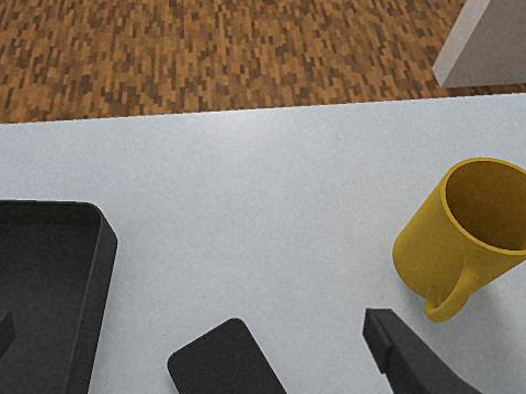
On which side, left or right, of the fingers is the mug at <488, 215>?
I'd say right.
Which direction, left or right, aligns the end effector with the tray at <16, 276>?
Left, judging by the image.
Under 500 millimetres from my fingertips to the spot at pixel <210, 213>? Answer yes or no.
yes
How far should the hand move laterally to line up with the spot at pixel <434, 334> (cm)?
About 17.9 centimetres right.
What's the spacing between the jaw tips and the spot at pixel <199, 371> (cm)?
Around 21.2 centimetres, I'd say.
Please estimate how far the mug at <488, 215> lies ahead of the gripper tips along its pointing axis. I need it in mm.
About 198 millimetres along the axis.
